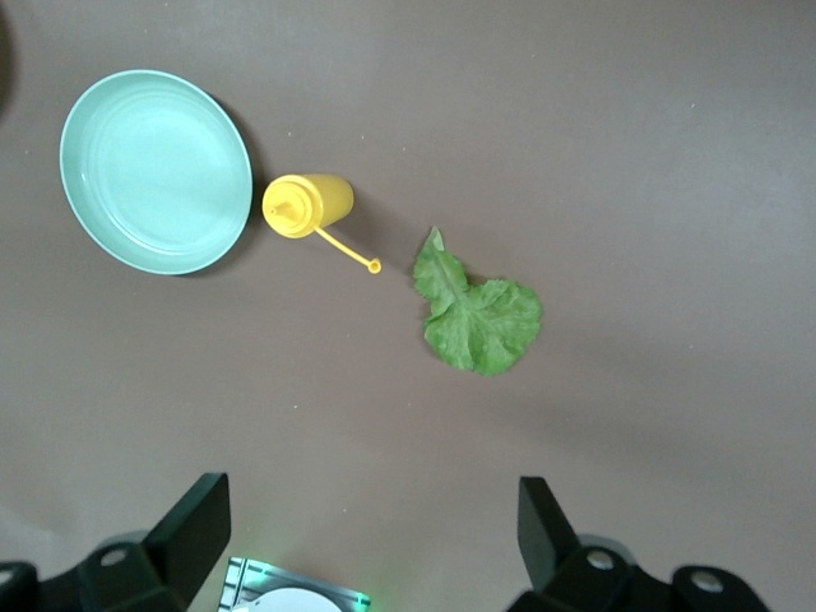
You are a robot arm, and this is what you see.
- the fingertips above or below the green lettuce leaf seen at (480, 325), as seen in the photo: below
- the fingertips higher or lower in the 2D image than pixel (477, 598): higher
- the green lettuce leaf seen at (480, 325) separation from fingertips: 37 cm
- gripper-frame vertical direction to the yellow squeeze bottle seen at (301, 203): up
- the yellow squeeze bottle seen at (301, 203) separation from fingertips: 25 cm
